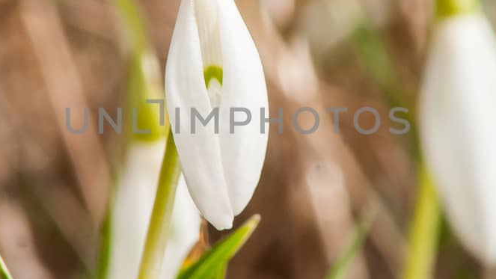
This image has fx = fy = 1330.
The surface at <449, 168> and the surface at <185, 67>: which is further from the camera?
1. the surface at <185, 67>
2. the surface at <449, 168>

2

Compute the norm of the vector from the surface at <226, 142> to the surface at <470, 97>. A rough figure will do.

4 cm

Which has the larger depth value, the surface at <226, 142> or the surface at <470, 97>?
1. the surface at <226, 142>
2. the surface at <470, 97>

2

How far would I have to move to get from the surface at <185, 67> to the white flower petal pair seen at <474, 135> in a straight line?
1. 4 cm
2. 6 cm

1

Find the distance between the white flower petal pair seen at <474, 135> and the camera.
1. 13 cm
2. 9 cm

1

